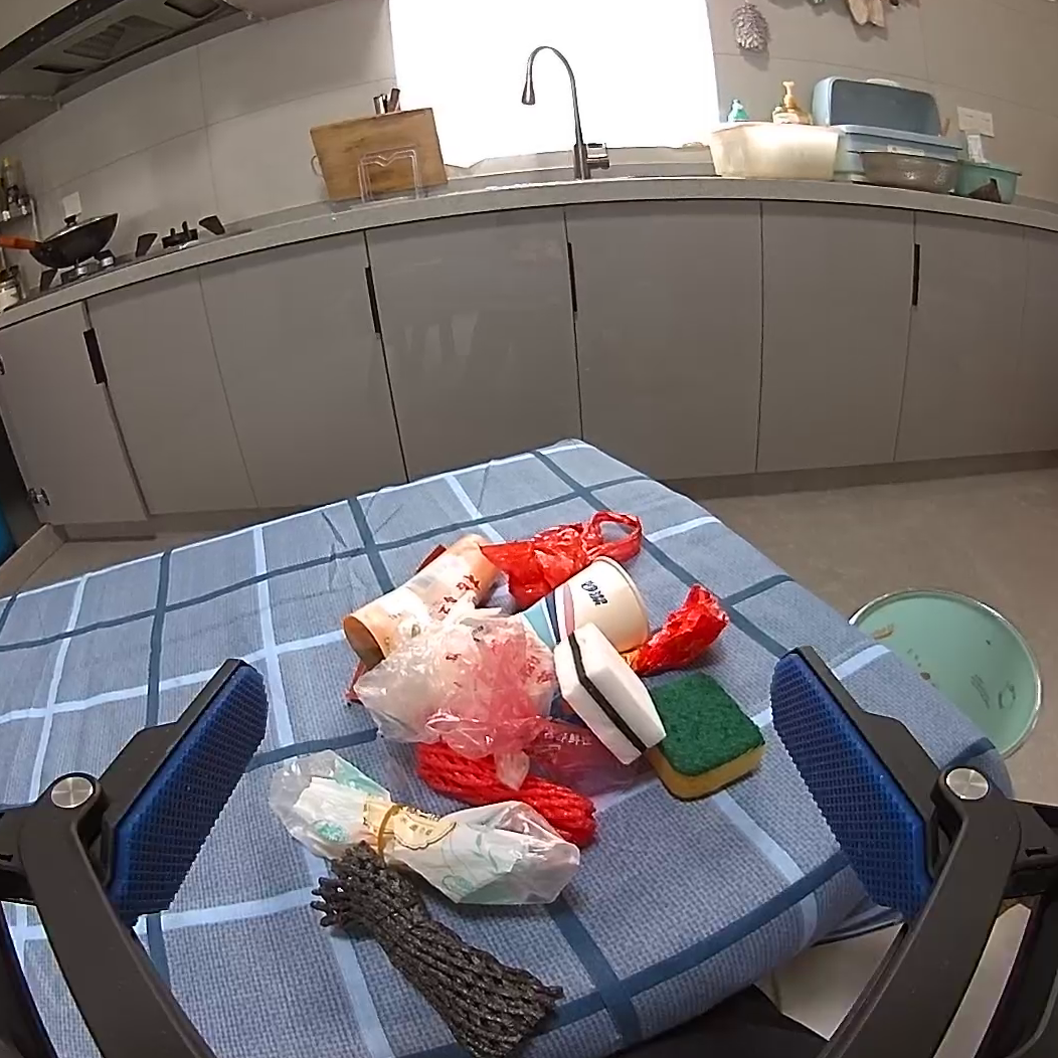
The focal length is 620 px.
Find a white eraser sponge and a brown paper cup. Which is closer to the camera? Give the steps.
White eraser sponge: pixel (606, 695), depth ~ 28.1 cm
Brown paper cup: pixel (420, 604), depth ~ 42.6 cm
Depths: 28.1 < 42.6
Answer: white eraser sponge
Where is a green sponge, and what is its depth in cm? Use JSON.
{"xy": [707, 735], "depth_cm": 29.8}
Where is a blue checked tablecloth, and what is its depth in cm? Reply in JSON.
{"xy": [48, 660], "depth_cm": 42.5}
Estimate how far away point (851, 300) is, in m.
1.226
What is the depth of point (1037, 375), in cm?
125.1
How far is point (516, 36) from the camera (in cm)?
145.5
